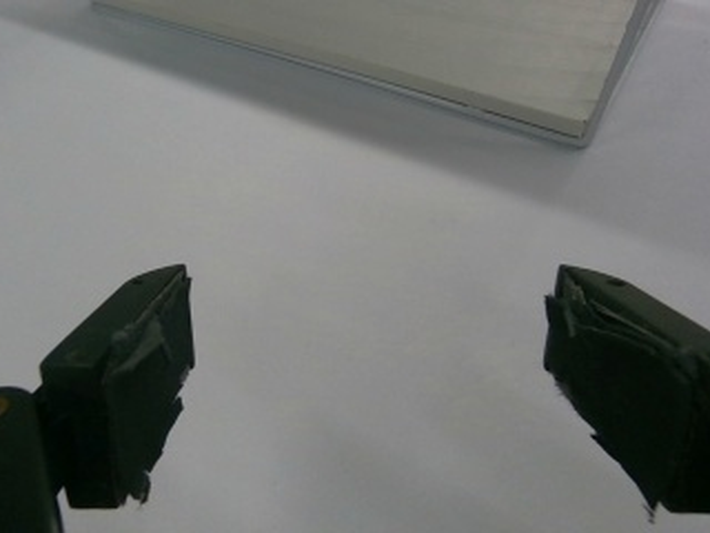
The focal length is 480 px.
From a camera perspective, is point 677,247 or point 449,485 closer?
point 449,485

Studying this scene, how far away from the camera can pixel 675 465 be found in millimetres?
69

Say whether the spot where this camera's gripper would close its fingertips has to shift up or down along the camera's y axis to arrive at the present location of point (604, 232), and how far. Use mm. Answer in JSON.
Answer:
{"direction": "up", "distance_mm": 22}

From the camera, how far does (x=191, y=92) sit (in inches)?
11.97

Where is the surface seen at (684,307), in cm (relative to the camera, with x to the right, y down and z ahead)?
(13.2, 1.6, 19.9)

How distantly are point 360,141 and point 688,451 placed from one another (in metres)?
0.223

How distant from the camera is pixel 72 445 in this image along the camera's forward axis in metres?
0.063

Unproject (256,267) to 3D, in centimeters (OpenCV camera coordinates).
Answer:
(-4.6, 0.0, 22.3)

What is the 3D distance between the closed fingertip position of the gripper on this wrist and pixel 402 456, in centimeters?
8.7

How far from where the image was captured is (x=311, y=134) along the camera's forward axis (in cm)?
27.2

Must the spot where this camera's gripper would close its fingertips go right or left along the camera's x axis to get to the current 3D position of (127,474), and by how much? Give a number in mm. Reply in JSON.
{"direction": "left", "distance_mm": 35}

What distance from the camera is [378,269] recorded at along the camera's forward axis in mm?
218

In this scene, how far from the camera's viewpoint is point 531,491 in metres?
0.165

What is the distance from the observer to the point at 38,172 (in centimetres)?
27.1

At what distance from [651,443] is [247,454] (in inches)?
5.49

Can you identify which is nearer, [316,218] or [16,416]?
[16,416]

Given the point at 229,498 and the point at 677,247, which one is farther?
the point at 677,247

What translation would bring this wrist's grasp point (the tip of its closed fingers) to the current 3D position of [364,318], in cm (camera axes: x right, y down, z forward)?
(0.2, 1.6, 9.2)

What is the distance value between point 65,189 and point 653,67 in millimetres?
342

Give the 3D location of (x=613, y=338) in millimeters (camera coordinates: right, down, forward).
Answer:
(41, 11, 78)

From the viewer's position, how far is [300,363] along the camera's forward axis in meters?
0.195

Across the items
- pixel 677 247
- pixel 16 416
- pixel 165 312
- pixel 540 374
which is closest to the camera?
pixel 16 416

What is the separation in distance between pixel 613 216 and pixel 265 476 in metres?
0.188

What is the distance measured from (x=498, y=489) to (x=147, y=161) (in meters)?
0.239

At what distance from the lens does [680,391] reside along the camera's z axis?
0.067m

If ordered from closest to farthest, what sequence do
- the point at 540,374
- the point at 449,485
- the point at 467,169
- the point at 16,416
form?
1. the point at 16,416
2. the point at 449,485
3. the point at 540,374
4. the point at 467,169

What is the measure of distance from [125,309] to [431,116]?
23.2cm
